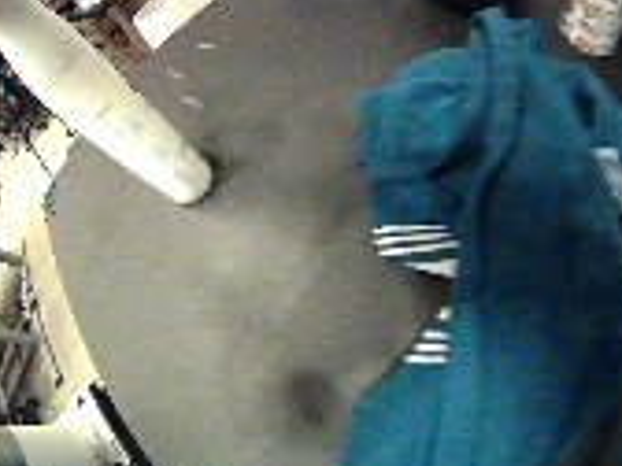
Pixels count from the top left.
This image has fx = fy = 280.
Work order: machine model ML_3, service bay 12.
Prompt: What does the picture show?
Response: A teal garment with white stripes lies on a grey surface, with a long pale rounded object at the upper left.

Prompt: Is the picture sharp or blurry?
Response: Blurry and low resolution

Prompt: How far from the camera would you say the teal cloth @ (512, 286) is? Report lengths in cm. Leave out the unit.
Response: 14.0

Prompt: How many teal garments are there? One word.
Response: One

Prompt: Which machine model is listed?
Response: ML_3

